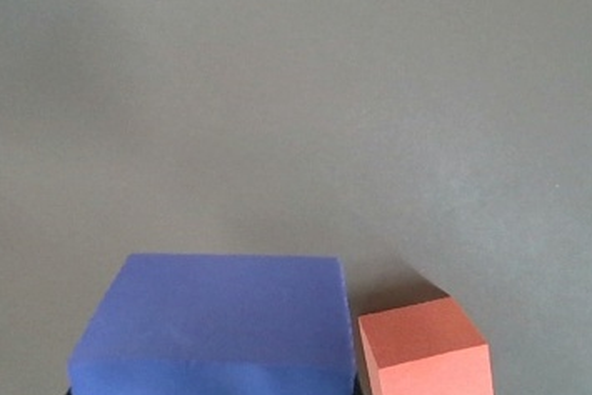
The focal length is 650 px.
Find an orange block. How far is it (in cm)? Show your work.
Pixel: (426, 352)
Opposite edges: (373, 389), (489, 365)
Apparent size = √((489 - 373)² + (389 - 365)²) = 118 px
Actual size ≈ 6.3 cm
Distance = focal length × actual size / apparent size = 650 × 6.3 / 118 = 34.7 cm
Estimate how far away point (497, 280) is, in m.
0.400
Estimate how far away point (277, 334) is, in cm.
13.9
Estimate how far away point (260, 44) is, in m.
0.358
